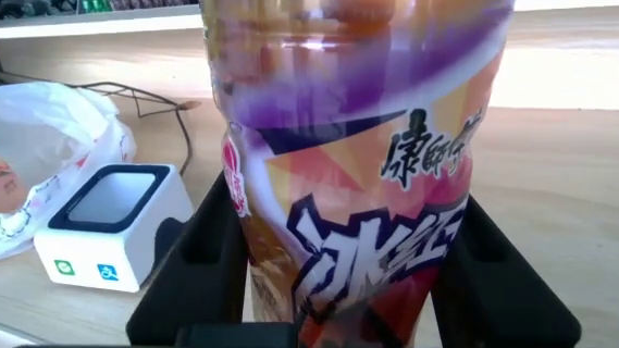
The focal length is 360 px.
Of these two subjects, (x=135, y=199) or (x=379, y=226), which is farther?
(x=135, y=199)

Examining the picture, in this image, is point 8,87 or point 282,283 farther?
point 8,87

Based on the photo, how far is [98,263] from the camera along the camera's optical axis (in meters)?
0.296

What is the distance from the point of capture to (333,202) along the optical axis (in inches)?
2.83

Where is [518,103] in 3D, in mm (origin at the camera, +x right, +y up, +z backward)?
(303, 102, -514)

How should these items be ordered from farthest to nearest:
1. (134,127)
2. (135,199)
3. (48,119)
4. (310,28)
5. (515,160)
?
1. (134,127)
2. (48,119)
3. (515,160)
4. (135,199)
5. (310,28)

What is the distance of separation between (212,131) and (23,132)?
0.867ft

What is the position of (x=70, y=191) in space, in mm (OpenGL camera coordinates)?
(-271, -20, -395)

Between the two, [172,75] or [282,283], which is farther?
[172,75]

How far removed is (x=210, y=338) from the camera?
6.1 centimetres

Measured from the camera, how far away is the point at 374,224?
0.243 ft

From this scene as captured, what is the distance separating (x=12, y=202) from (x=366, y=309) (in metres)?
0.529

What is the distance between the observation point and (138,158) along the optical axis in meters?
0.545

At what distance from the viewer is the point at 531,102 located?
1.666 ft

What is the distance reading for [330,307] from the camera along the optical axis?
85 mm

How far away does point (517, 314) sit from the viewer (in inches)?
2.71

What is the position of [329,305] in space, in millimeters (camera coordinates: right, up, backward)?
(5, -31, -85)

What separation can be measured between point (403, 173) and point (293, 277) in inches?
1.43

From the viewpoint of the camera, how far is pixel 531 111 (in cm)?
50.6

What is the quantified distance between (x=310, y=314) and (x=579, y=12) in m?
0.527

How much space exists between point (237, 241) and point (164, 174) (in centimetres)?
29.1

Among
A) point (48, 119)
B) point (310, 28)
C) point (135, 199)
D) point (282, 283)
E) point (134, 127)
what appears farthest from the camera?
point (134, 127)
